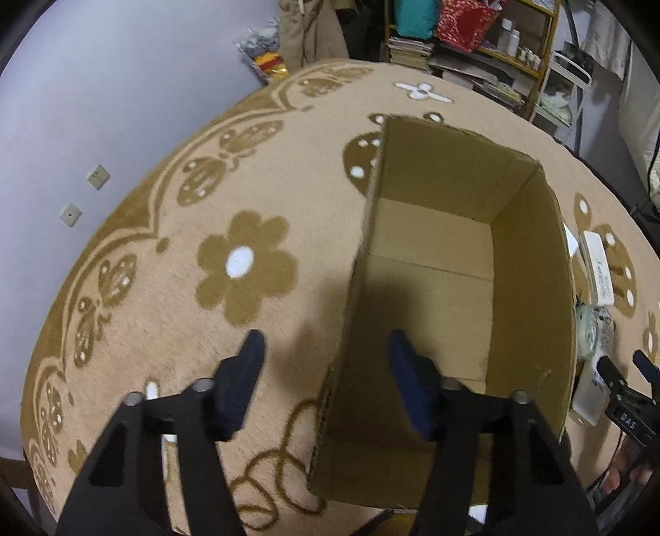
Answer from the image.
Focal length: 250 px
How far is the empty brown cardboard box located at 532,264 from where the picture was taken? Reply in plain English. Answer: The depth of the empty brown cardboard box located at 532,264 is 0.150 m.
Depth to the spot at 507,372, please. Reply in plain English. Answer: The distance from the camera to the spot at 507,372 is 0.152 m.
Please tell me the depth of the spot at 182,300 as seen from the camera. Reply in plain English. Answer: The depth of the spot at 182,300 is 0.233 m.
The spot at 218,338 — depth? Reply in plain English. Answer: The spot at 218,338 lies at roughly 0.214 m from the camera.
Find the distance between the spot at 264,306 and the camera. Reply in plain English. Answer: In this image, the depth of the spot at 264,306 is roughly 0.224 m.
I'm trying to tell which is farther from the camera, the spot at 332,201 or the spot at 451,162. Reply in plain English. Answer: Of the spot at 332,201 and the spot at 451,162, the one sitting further away is the spot at 332,201.
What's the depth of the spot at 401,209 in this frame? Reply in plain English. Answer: The spot at 401,209 has a depth from the camera of 0.249 m.
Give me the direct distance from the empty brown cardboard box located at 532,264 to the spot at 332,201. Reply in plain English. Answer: Straight-line distance, the empty brown cardboard box located at 532,264 to the spot at 332,201: 0.203 m.
